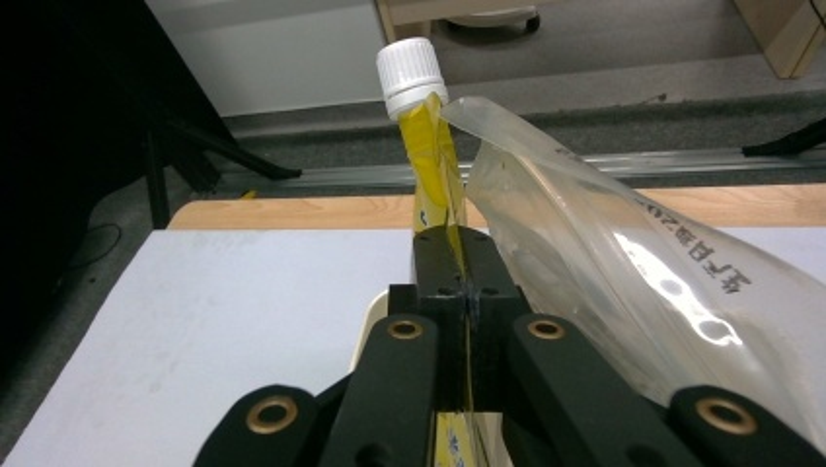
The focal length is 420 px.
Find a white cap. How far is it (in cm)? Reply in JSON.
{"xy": [412, 80], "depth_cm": 12.1}
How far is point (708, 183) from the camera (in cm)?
107.8
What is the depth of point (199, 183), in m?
1.478
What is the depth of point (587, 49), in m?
1.506
